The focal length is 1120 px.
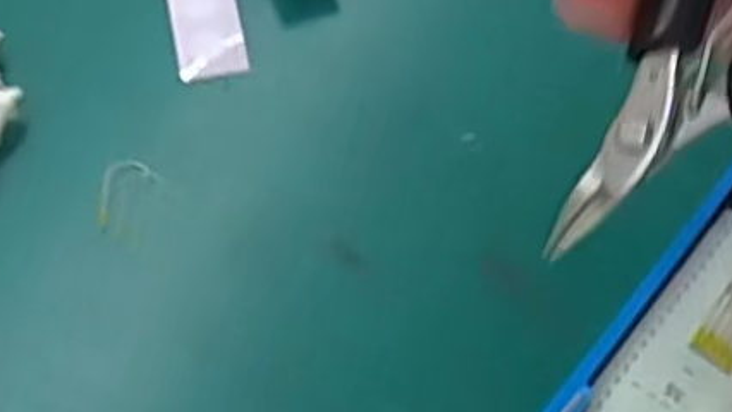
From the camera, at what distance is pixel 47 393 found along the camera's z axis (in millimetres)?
250

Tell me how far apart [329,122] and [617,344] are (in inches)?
3.68

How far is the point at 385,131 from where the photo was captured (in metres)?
0.294

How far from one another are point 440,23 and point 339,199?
7.3 cm

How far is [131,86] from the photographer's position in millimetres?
297

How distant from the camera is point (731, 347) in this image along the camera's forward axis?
254mm

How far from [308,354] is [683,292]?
0.088 meters

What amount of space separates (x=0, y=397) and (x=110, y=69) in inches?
3.80

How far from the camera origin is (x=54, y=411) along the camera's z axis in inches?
9.78

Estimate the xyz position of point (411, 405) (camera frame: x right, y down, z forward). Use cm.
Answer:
(1.0, 4.4, 25.1)

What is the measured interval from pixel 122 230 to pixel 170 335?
3.0cm

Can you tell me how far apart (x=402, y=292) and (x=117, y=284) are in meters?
0.067

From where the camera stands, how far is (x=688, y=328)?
257 mm

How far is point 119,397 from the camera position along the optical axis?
250mm

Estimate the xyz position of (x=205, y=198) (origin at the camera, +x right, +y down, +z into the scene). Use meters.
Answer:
(-0.039, -0.002, 0.275)

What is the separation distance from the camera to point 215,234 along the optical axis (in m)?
0.269

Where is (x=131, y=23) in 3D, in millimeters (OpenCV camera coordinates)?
(-66, -52, 313)

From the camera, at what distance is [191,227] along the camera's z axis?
0.270 metres
